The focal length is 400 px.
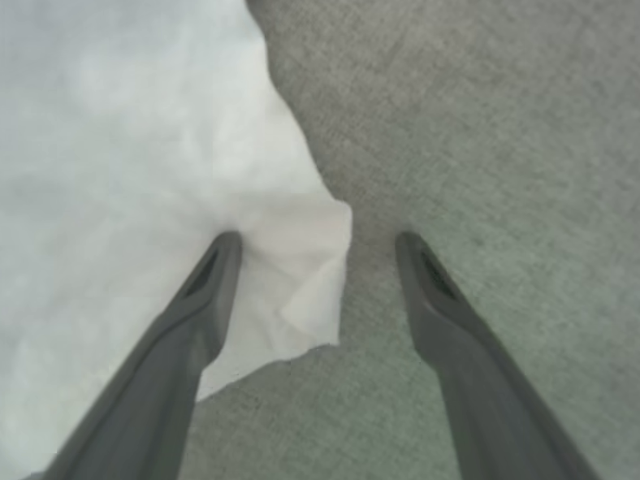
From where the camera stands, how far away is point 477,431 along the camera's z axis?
0.218 ft

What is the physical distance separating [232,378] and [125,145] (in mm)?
63

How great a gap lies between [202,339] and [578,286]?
0.323 feet

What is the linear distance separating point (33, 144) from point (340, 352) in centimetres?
8.8

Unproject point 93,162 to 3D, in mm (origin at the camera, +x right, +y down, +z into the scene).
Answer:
(-51, -17, 86)

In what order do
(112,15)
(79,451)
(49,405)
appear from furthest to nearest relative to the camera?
(49,405)
(112,15)
(79,451)

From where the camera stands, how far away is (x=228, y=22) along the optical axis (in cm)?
7.7

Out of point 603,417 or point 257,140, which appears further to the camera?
point 603,417

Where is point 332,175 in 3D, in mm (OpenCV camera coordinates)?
(3, -15, 93)

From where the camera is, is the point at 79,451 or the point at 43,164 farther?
the point at 43,164

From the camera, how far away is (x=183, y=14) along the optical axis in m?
0.08

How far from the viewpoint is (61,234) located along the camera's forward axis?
3.58 inches

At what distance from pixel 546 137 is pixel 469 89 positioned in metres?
0.02

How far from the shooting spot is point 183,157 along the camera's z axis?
0.09 metres

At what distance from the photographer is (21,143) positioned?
0.08 meters

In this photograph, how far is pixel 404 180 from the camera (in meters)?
0.10

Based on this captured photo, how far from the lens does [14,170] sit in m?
0.09

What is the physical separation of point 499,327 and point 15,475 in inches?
5.32

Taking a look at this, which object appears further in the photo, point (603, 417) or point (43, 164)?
point (603, 417)

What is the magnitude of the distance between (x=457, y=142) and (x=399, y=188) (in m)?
0.02

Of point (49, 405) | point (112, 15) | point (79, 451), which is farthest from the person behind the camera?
point (49, 405)

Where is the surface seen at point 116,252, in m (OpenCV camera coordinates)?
(-0.049, 0.003, 0.094)

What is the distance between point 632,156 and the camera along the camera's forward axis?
10.1cm
